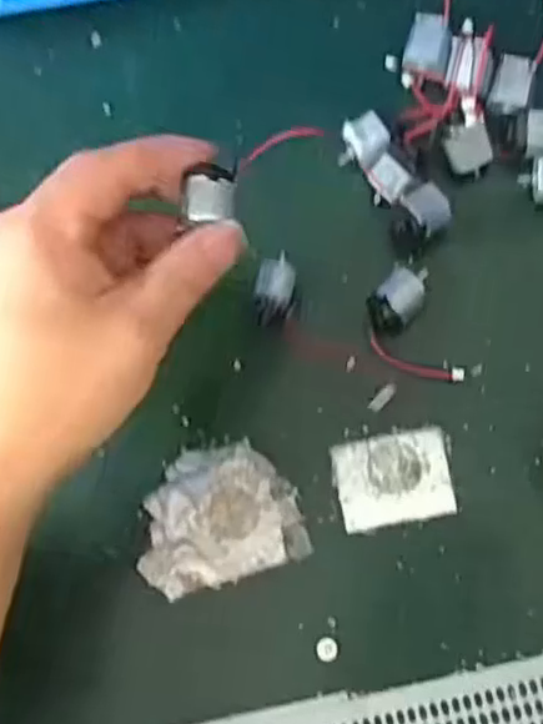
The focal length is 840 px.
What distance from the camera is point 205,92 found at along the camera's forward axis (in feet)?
1.255

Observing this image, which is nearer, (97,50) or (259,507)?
(259,507)

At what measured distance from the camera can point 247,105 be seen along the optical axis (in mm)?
381

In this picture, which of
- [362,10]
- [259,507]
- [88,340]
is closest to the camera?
[88,340]

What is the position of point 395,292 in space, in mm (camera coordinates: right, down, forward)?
(50, -28, 337)

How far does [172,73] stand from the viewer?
0.386 meters

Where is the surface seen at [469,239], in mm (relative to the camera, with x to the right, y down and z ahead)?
(87, -53, 361)

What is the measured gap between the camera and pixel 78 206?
0.267 metres

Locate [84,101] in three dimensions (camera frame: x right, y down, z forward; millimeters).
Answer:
(-80, -113, 391)

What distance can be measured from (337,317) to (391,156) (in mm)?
70

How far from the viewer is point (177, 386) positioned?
14.12 inches

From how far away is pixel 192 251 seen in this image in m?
0.283

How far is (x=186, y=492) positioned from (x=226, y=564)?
3.4cm

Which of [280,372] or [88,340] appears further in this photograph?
[280,372]

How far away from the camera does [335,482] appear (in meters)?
0.340

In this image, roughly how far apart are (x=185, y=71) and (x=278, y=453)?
173 millimetres

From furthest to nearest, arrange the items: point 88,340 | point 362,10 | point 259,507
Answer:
point 362,10 → point 259,507 → point 88,340

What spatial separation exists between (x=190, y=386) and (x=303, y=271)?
2.68 inches

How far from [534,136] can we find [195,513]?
0.211m

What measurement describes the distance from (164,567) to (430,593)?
108 mm

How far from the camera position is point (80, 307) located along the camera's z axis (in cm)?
26.2

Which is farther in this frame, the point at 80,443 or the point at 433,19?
the point at 433,19

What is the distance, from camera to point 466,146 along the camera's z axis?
349mm
